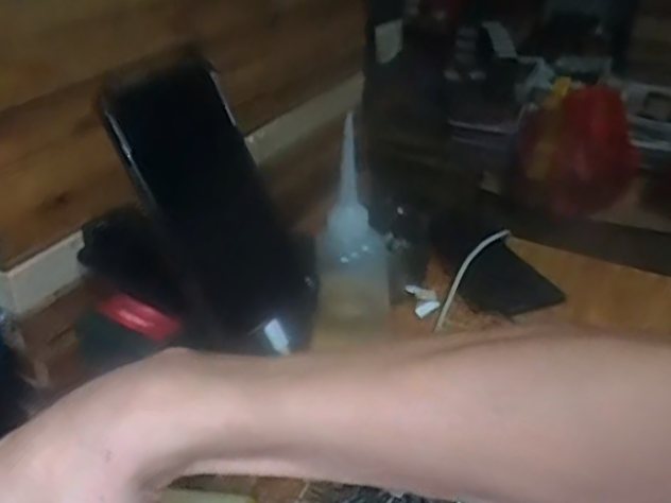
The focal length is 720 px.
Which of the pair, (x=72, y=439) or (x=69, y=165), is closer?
(x=72, y=439)

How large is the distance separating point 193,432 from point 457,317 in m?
0.377

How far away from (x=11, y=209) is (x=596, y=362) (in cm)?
31.4

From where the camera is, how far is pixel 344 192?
0.500 m

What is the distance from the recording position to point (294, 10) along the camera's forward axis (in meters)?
0.609

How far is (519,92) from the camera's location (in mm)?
2072

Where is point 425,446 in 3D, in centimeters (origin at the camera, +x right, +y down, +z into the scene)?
(3.2, 6.9, 25.5)

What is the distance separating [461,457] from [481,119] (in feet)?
6.328

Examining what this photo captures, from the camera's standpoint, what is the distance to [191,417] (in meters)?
0.258

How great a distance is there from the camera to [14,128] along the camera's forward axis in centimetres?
38.5

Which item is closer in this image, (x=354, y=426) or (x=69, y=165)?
(x=354, y=426)

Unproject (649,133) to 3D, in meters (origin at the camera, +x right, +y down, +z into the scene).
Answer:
(0.903, -0.341, 2.069)

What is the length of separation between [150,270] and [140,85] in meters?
0.111

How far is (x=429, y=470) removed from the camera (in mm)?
259

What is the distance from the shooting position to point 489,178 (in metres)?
2.001

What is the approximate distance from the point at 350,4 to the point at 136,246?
1.152 ft

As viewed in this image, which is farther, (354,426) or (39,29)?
(39,29)

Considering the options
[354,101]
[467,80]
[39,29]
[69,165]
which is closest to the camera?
[39,29]

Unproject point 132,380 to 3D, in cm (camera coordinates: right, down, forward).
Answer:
(-7.7, 4.9, 27.3)

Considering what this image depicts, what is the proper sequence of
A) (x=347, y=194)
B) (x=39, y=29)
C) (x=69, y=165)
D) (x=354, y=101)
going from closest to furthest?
1. (x=39, y=29)
2. (x=69, y=165)
3. (x=347, y=194)
4. (x=354, y=101)

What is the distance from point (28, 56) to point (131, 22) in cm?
7.4

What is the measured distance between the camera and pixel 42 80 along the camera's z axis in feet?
1.273

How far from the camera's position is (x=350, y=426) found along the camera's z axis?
0.256 m
